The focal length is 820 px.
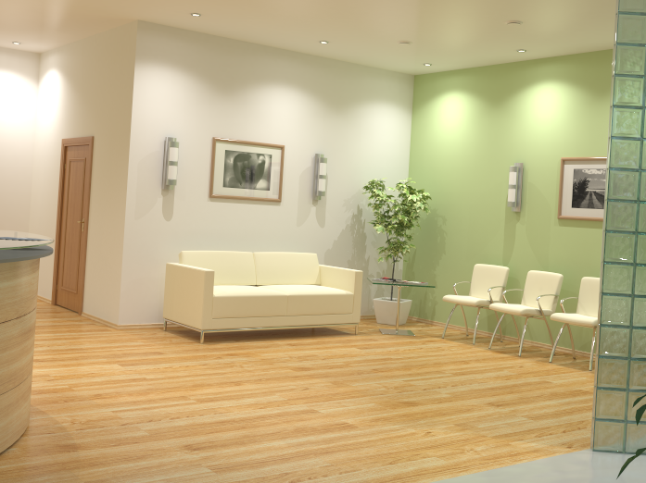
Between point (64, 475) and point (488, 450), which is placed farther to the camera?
point (488, 450)

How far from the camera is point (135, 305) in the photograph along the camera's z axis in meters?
9.00

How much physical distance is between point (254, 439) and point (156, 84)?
5.04 metres

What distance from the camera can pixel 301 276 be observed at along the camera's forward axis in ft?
32.2

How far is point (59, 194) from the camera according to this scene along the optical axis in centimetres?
1042

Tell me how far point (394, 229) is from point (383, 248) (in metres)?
0.33

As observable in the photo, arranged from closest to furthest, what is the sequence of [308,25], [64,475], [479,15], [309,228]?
[64,475]
[479,15]
[308,25]
[309,228]

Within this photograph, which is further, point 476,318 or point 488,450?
point 476,318

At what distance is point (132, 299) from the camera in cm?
896

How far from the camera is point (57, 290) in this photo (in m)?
10.4

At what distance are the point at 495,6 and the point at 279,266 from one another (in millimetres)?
3940

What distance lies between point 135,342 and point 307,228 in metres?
2.96

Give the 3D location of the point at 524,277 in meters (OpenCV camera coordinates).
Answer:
(2.36, 0.42, 9.69)

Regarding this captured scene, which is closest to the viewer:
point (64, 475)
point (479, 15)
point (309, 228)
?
point (64, 475)

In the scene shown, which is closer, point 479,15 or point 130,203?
point 479,15

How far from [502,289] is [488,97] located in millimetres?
2401

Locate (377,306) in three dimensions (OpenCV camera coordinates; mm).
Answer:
(701, 833, 10585)

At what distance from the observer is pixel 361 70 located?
1068 cm

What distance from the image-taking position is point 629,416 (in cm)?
527

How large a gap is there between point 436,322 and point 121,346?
4.47m

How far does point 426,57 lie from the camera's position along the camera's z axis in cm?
993

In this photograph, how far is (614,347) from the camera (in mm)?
5262

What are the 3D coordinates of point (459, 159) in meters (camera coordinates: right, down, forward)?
(1.75, -1.06, 10.54)
